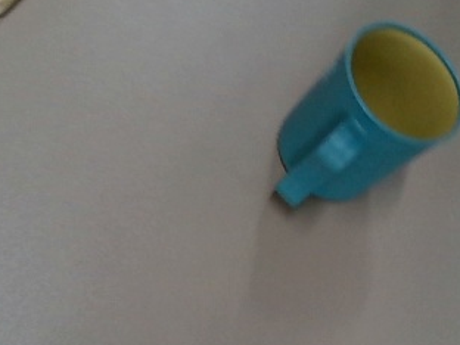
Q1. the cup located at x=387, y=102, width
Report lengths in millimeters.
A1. around 69 millimeters

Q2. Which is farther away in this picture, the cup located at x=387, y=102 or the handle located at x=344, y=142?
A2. the cup

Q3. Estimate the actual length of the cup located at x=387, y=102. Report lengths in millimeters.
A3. around 116 millimeters

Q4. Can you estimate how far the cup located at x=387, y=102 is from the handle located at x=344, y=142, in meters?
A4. around 0.081 meters

